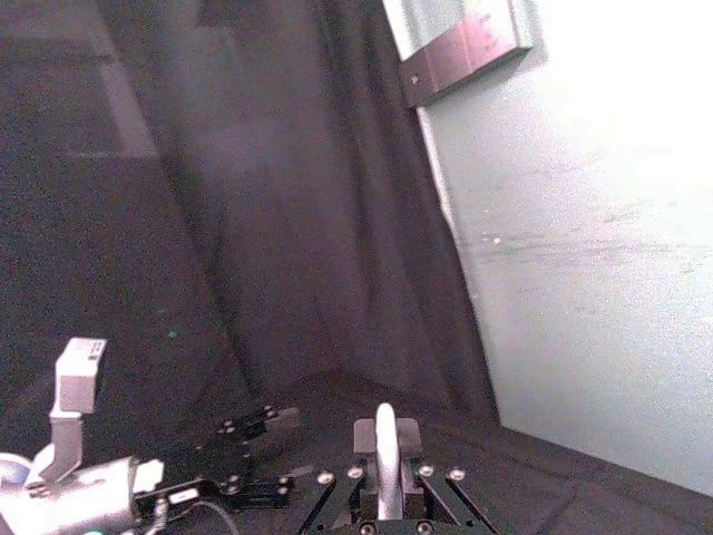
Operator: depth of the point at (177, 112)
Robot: 0.776 m.
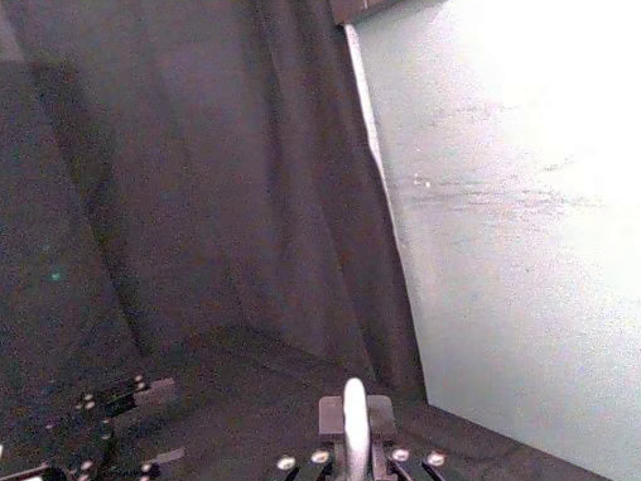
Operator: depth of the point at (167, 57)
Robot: 0.789 m.
